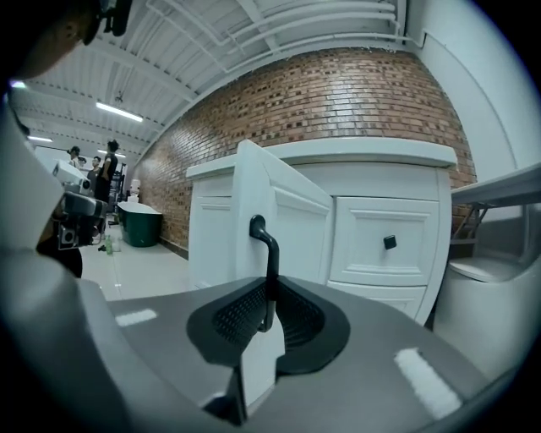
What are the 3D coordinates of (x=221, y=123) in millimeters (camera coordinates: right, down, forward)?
(-586, -1058, 1250)

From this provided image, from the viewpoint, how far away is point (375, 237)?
0.250 meters

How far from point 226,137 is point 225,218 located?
3.693ft

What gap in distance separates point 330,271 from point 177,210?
192.1 centimetres

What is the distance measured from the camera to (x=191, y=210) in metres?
0.577

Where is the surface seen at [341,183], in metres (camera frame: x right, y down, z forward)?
(0.179, -0.078, 0.295)

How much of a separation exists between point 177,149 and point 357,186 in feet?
8.210

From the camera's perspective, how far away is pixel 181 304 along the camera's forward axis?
47 mm

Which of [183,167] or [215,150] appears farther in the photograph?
[183,167]

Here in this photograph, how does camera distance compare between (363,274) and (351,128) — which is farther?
(351,128)

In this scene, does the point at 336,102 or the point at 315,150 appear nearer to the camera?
the point at 315,150

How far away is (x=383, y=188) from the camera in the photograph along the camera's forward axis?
0.812 feet

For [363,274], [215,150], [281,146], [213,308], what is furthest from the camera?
[215,150]

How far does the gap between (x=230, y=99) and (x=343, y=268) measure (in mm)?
1961

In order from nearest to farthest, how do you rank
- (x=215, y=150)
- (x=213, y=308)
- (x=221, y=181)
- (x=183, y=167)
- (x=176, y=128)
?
(x=213, y=308)
(x=221, y=181)
(x=215, y=150)
(x=183, y=167)
(x=176, y=128)

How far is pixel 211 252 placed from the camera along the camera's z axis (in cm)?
49.5

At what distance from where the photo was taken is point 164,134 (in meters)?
2.286

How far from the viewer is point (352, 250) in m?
0.274

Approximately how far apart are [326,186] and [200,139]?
178.8 cm

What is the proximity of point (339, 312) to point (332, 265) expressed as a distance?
0.283 meters

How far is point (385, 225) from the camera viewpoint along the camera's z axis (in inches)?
9.48

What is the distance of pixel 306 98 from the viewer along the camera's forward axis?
2.660 feet

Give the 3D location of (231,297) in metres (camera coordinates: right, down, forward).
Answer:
(-0.023, 0.048, 0.065)
